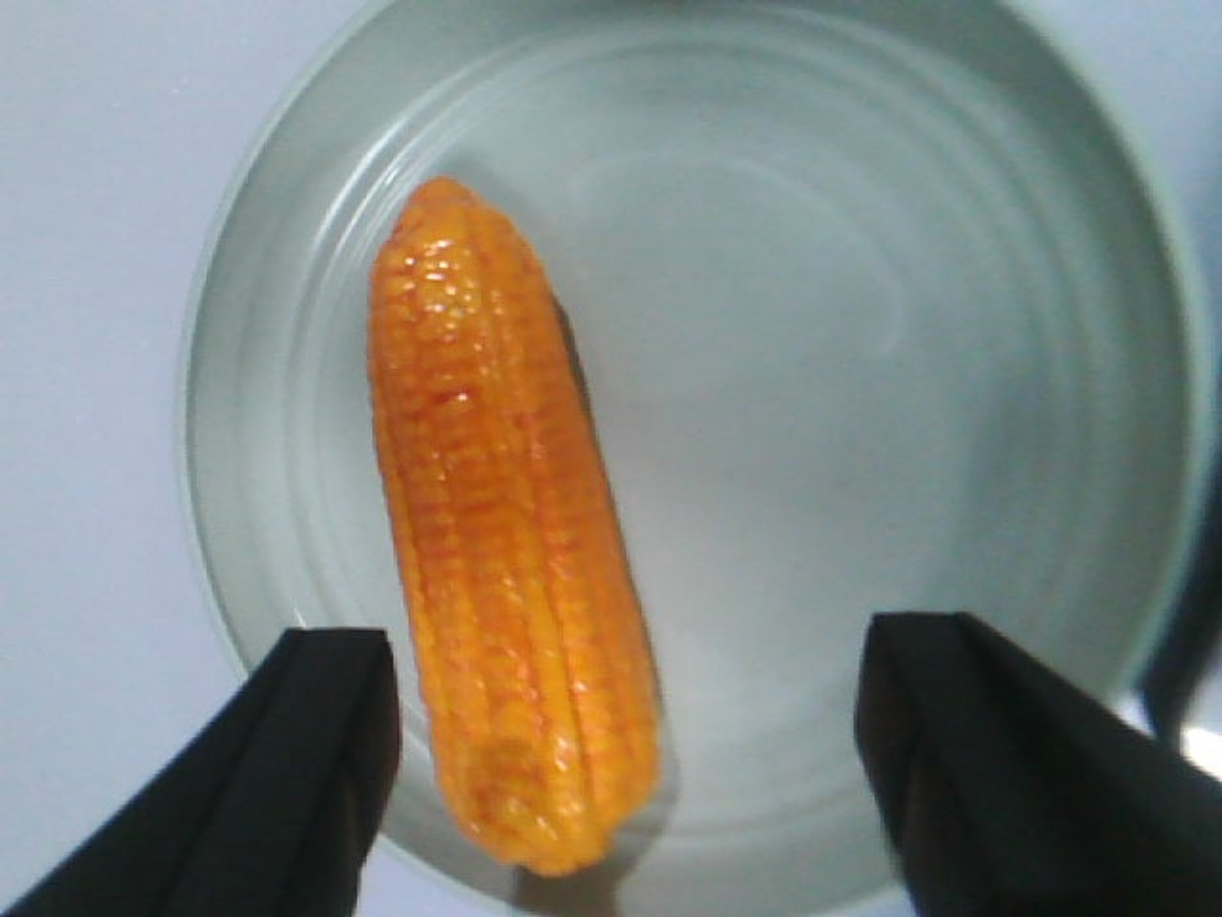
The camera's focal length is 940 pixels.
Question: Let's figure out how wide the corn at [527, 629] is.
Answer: It measures about 4.2 centimeters.

